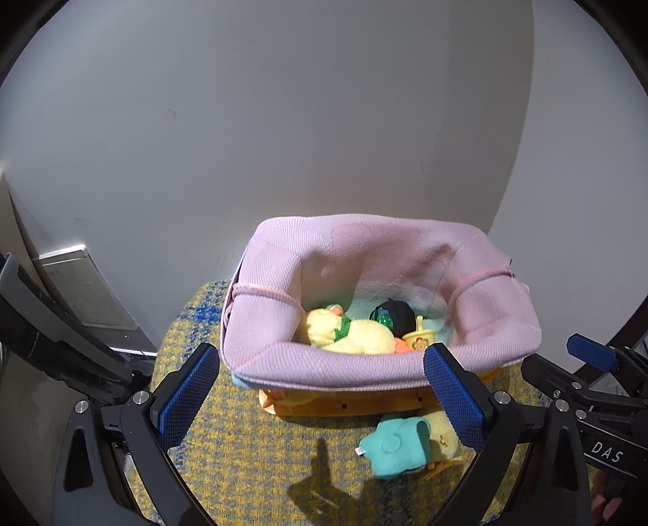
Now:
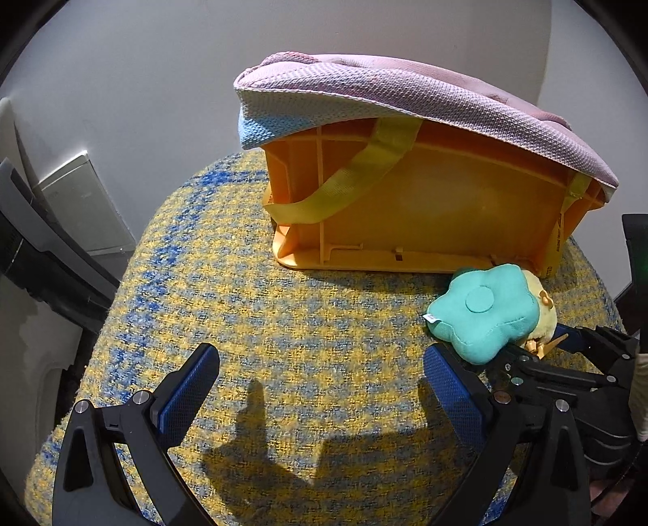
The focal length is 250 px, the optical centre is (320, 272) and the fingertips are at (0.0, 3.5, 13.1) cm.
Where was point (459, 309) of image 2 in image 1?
[377, 448]
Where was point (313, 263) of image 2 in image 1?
[286, 412]
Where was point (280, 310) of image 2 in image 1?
[267, 440]
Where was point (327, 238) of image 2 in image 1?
[293, 399]
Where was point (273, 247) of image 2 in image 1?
[259, 397]
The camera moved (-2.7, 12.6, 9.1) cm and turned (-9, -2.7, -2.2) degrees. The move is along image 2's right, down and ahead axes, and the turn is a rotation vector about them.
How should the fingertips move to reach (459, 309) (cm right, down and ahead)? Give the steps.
Match in image 1: (377, 448)
Lens distortion: too large to triangulate
Depth: about 15.0 cm
Right of the camera: about 9.5 cm
Down from the camera: about 2.6 cm
Offset = (right, down, depth) - fingertips = (9.5, 2.6, 15.0) - (0.0, 3.5, 13.1) = (9.5, -0.9, 1.9) cm
Between the fingers? no
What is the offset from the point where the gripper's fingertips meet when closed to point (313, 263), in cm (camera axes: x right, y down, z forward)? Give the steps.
Match in image 1: (286, 412)
Lens distortion: too large to triangulate
Depth: about 19.2 cm
Right of the camera = (x - centre x) * depth / focal length = (313 - 320) * 19.2 / 250 = -0.5 cm
Down from the camera = (y - centre y) * depth / focal length = (263 - 272) * 19.2 / 250 = -0.7 cm
Offset = (right, down, depth) - fingertips = (-0.5, -0.7, 19.2) - (0.0, 3.5, 13.1) = (-0.5, -4.2, 6.1) cm
Between the fingers? no
